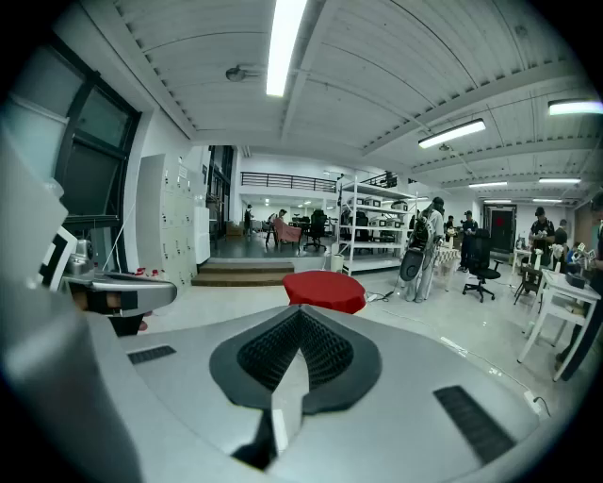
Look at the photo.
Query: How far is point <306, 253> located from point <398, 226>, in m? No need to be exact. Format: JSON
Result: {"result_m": 2.3}
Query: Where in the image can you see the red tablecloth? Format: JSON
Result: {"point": [324, 291]}
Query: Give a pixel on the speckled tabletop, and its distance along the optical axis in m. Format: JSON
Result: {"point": null, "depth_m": null}
